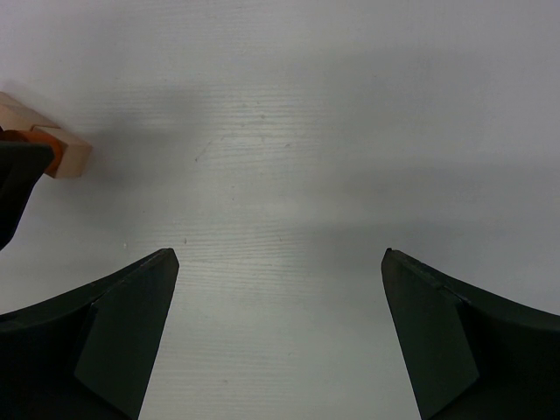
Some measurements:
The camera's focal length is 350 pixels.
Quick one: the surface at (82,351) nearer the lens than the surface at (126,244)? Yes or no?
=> Yes
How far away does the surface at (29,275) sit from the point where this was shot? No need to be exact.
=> 31 cm
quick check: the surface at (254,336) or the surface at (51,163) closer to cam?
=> The surface at (51,163)
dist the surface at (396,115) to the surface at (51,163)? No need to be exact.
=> 26 cm
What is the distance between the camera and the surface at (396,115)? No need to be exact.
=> 26 cm
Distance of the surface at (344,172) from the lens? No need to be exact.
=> 27 cm
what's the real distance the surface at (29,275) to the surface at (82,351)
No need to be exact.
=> 29 cm
